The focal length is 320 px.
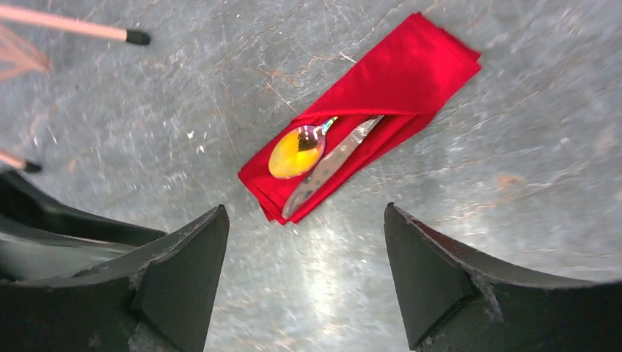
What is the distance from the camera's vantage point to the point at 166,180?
41.6cm

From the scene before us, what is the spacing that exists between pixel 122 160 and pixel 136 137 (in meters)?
0.042

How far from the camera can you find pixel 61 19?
360 millimetres

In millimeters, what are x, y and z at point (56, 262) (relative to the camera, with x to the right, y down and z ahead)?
(-144, 49, 178)

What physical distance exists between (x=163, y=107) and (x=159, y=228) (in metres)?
0.161

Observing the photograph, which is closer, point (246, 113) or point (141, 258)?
point (141, 258)

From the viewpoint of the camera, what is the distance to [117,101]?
44.6 centimetres

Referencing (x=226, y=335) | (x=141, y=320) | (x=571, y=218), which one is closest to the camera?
(x=141, y=320)

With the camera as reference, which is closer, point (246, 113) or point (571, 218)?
point (571, 218)

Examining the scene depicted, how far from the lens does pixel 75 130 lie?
0.476 m

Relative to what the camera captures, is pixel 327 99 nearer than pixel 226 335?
Yes

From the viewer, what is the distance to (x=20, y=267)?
0.171 m

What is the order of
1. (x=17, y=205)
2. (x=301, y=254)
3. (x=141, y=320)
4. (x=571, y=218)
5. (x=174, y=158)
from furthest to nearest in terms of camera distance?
1. (x=174, y=158)
2. (x=301, y=254)
3. (x=571, y=218)
4. (x=17, y=205)
5. (x=141, y=320)

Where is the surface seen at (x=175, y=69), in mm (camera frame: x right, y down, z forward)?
(-173, -140, 408)

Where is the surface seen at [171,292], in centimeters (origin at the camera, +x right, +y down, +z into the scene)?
(-3.8, 3.2, 8.8)

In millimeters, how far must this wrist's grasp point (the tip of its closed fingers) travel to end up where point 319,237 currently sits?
200

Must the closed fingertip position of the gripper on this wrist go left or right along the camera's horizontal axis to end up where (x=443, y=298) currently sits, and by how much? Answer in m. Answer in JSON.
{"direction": "right", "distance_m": 0.038}

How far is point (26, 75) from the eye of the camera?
51.7 cm

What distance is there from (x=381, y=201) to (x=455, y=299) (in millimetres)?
244

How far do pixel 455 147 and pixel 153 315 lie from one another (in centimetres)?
28.6

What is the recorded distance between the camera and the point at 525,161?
10.85 inches

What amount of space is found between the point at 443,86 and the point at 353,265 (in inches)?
7.57

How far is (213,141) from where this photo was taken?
1.277 ft

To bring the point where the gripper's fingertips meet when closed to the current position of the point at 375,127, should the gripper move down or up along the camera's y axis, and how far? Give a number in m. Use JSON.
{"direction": "up", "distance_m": 0.064}

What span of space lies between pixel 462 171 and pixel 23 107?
664 millimetres

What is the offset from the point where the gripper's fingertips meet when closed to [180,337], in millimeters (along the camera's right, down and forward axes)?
(-37, 31, -56)

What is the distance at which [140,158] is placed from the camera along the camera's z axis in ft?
1.416
